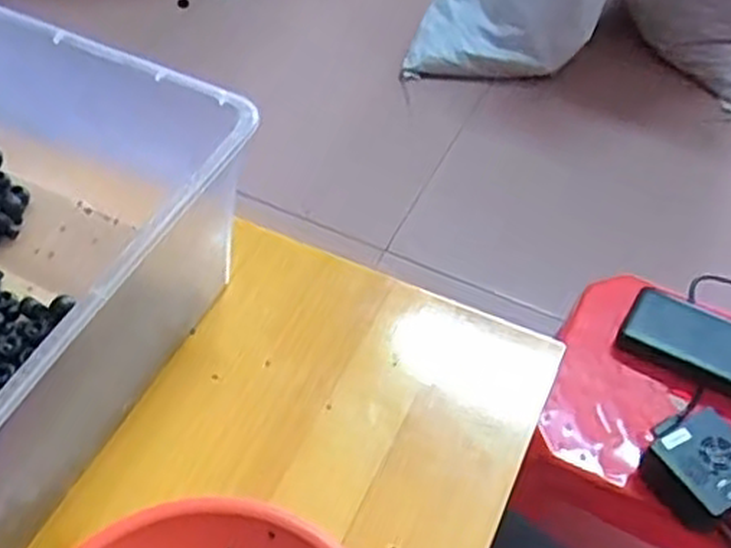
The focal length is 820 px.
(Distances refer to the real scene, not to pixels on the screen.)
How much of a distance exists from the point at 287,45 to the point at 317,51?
0.199ft

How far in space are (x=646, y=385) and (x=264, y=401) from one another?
1.381 feet

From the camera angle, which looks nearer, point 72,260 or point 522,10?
point 72,260

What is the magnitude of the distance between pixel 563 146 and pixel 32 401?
1.067m

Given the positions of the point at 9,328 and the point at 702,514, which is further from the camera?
the point at 702,514

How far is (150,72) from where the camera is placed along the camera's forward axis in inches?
18.86

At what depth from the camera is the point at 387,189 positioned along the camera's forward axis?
168.4cm

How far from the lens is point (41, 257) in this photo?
57.2 cm

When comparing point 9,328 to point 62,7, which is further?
point 62,7

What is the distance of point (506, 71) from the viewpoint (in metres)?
1.334

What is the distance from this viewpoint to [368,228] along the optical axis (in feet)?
5.707

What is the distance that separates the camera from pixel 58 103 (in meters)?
0.544

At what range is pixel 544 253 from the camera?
156.3cm

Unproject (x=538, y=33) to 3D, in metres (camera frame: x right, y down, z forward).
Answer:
(0.262, -0.365, 1.272)

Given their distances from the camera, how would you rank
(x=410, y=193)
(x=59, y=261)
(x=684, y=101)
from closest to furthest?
1. (x=59, y=261)
2. (x=684, y=101)
3. (x=410, y=193)

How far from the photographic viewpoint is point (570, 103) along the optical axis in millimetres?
1308

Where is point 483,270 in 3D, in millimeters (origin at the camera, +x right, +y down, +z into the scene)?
(230, -7, 1623)

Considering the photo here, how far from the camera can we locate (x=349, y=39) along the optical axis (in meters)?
1.443

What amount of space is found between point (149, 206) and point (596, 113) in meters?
0.900

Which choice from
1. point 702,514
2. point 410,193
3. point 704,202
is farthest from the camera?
point 410,193

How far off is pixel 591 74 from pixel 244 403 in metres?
0.967

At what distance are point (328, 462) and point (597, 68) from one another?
38.02 inches

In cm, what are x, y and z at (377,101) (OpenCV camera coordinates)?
(2.0, -31.4, 151.0)
